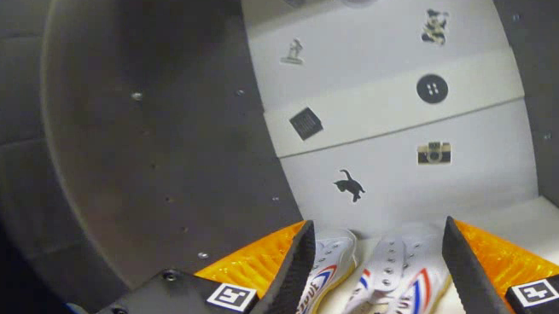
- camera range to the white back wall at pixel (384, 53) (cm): 30.5
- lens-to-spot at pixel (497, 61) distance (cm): 24.1
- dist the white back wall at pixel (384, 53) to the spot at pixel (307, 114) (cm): 13.8
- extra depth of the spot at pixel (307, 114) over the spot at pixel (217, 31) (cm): 5.0
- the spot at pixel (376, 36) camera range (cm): 30.3
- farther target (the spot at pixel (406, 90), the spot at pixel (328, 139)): spot at pixel (328, 139)
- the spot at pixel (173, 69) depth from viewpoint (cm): 25.4
